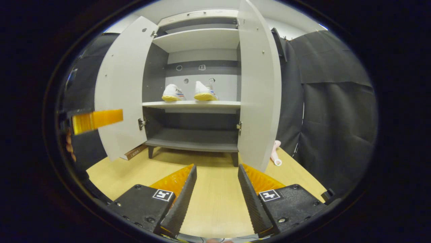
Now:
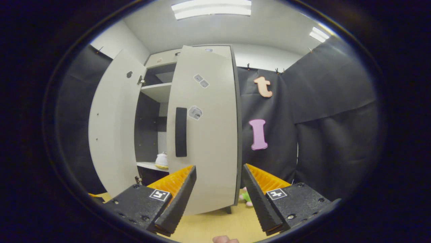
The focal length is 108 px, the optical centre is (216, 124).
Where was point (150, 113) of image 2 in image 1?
[159, 61]
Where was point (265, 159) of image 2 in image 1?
hidden
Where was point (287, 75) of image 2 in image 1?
[295, 43]
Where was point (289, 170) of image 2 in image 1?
[294, 130]
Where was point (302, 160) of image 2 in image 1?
[307, 121]
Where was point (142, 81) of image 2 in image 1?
[155, 34]
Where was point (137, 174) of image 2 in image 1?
[141, 116]
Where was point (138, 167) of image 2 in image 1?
[143, 108]
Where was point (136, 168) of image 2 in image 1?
[141, 109]
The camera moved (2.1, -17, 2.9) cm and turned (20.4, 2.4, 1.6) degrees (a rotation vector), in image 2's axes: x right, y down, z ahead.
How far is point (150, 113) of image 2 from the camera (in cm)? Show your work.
Match in image 1: (159, 61)
Lens distortion: too large to triangulate
Estimated depth ≈ 59.8 cm
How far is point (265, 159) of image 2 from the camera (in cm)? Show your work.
Match in image 1: hidden, so can't triangulate
Estimated depth ≈ 85.4 cm
